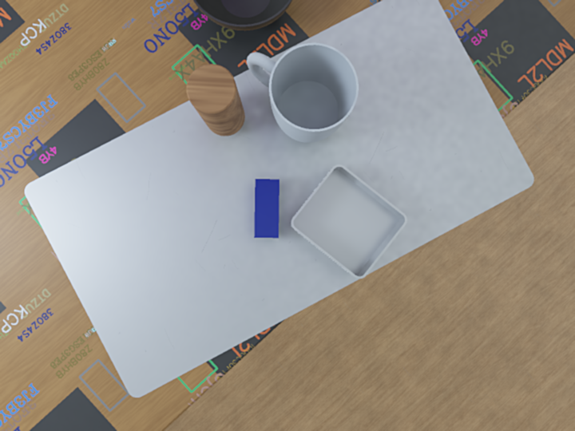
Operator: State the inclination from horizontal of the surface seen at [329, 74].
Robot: 84 degrees
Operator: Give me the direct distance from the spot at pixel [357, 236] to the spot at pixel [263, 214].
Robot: 9.3 centimetres
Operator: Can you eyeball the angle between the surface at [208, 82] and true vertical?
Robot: 90 degrees
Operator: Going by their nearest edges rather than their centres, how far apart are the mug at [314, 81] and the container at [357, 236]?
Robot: 2.6 centimetres
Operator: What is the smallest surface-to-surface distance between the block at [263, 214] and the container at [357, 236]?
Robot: 1.1 centimetres
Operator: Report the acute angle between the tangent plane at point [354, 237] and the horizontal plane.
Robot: 0 degrees
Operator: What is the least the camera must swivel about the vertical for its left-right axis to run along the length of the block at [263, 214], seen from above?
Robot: 89 degrees
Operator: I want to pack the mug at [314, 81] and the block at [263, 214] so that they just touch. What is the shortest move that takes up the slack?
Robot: 4.0 centimetres
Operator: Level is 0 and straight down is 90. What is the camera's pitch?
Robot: 88 degrees
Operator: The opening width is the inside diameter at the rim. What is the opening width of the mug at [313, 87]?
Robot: 6.8 centimetres
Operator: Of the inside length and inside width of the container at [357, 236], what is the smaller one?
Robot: 7.0 centimetres
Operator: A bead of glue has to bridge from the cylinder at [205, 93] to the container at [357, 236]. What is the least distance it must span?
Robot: 9.2 centimetres
